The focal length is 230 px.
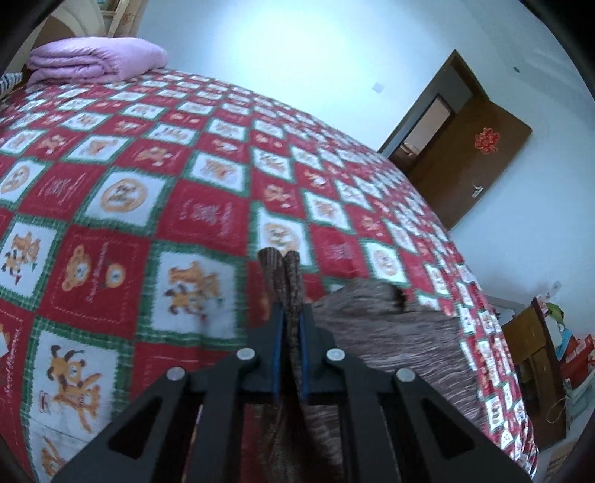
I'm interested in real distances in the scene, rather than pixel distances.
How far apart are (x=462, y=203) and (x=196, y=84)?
8.232 ft

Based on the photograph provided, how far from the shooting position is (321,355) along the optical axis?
0.08 metres

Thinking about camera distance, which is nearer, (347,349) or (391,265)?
(347,349)

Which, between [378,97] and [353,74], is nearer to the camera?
[353,74]

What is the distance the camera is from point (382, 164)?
977mm

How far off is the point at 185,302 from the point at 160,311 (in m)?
0.02

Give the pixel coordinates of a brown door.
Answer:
(479, 163)

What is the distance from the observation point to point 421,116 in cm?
314.5

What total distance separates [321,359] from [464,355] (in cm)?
37.0

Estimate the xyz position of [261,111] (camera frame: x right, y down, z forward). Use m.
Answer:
(-0.091, -0.450, 0.620)

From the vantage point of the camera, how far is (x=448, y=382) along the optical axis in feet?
0.73

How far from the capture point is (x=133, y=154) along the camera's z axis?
0.23 m

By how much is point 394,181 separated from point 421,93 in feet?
5.65

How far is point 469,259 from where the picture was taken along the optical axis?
1.78 metres

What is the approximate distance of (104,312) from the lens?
12.2 centimetres

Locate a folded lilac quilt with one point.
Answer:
(97, 60)

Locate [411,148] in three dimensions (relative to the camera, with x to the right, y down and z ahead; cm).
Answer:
(231.5, -198.9, 358.4)

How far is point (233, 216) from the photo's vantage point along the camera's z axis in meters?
0.25

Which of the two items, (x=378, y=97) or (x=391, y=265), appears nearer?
(x=391, y=265)

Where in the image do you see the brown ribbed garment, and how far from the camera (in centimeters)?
[391,334], 23.4 centimeters
